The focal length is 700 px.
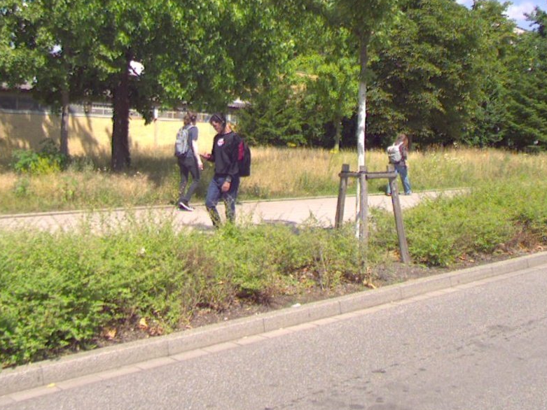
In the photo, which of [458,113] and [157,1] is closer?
[157,1]

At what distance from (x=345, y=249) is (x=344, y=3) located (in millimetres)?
2557

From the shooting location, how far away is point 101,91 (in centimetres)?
2161

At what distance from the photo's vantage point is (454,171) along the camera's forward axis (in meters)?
22.9

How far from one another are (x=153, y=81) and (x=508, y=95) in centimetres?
3356

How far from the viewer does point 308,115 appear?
136 ft

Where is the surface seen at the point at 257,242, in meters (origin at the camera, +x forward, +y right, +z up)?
(7.70, -0.20, -0.39)

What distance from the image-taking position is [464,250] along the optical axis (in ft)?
30.0

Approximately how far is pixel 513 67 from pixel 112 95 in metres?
35.0

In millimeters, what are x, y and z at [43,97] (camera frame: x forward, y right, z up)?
(19057, -6533, 2913)

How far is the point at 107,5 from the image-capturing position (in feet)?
40.2

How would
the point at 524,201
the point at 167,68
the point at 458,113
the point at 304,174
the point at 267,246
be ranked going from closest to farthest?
the point at 267,246
the point at 524,201
the point at 167,68
the point at 304,174
the point at 458,113

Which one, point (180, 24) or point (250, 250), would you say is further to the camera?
point (180, 24)

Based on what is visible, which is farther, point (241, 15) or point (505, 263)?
point (241, 15)

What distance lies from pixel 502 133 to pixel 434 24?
15889 millimetres

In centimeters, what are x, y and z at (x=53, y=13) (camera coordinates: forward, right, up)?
(1264, -418, 348)

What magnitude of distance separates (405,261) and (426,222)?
72 cm

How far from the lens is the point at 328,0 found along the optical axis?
7.92 metres

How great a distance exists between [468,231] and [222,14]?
6.36m

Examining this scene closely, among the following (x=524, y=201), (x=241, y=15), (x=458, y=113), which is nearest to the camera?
(x=524, y=201)

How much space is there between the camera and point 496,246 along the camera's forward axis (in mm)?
9814

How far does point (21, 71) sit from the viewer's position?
1357 cm

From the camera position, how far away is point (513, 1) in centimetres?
4778
